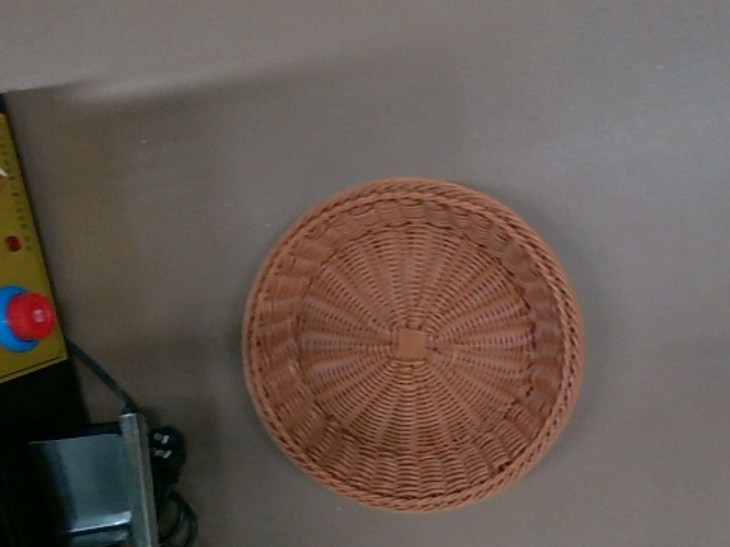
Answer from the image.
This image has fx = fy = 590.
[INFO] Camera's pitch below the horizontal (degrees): 79 deg
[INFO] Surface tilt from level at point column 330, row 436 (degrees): 54 deg
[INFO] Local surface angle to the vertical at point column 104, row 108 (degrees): 90 deg
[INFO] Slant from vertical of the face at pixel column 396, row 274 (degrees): 88 deg
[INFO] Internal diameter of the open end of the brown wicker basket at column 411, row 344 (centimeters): 27.2 centimetres
